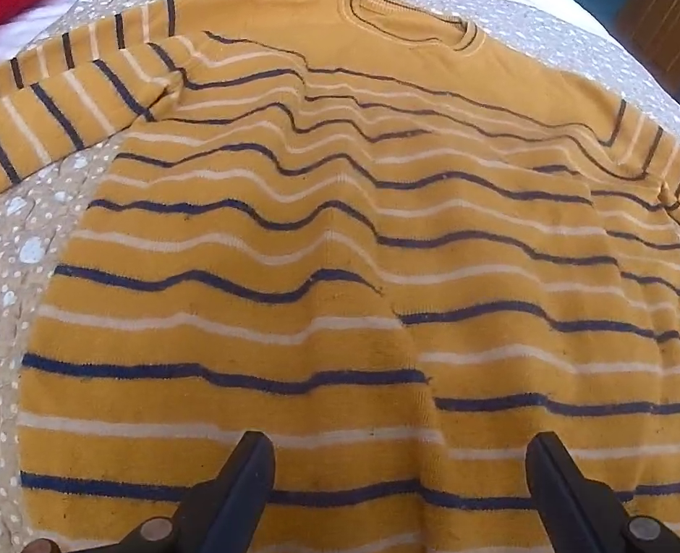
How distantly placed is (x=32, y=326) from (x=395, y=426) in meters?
0.152

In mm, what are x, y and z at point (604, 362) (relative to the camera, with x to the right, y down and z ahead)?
(122, 38, 177)

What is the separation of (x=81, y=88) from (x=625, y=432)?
0.344m

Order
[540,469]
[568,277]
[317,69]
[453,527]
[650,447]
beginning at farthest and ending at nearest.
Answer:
[317,69], [568,277], [650,447], [453,527], [540,469]

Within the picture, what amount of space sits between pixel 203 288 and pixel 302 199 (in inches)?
2.68

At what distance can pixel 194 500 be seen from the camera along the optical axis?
79 millimetres

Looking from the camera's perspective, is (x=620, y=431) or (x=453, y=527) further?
(x=620, y=431)

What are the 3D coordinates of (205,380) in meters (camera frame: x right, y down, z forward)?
(-0.047, 0.034, 0.144)

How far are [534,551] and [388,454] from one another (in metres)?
0.071

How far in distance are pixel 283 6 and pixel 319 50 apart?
0.227 ft

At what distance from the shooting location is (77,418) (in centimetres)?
13.1

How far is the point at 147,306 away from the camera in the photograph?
159 millimetres

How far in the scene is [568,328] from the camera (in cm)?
18.4

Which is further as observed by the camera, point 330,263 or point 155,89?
point 155,89

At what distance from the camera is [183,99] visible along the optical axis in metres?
0.249

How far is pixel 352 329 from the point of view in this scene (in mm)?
160

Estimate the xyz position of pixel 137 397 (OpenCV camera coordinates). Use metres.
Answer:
(-0.071, 0.039, 0.138)

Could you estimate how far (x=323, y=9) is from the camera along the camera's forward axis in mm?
351

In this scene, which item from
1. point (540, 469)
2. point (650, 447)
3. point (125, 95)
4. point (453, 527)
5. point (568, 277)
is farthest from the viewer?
point (125, 95)

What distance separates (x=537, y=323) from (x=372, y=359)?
78mm

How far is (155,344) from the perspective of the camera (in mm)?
150

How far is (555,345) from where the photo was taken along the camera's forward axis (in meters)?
0.177

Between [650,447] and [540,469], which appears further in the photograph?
[650,447]
